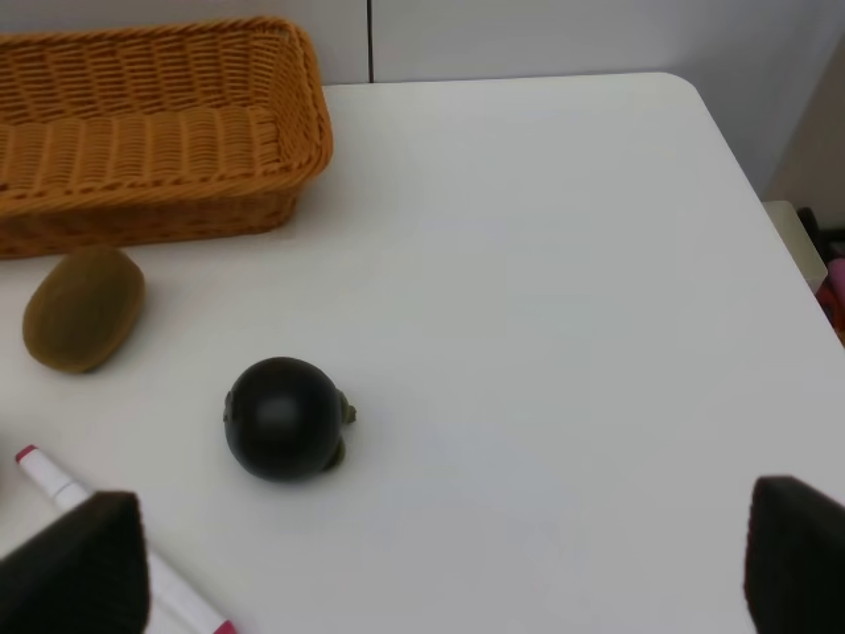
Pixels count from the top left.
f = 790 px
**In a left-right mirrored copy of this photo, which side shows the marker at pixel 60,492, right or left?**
right

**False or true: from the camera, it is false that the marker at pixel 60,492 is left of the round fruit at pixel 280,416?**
false

